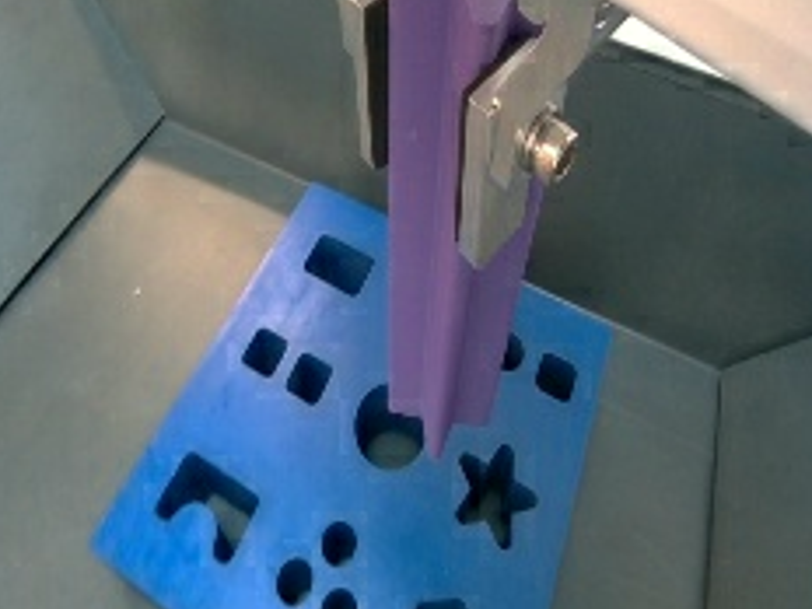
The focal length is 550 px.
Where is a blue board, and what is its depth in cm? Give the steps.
Pixel: (302, 526)
Endpoints: (186, 388), (555, 572)
Size in the image = sqrt((555 - 186)^2 + (572 - 388)^2) = 412 px
True size ≈ 22.7 cm
Depth = focal length * true size / size in the image = 550 * 22.7 / 412 = 30.3 cm
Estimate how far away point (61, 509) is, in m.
0.345
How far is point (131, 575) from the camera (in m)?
0.281
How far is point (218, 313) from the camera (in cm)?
41.5
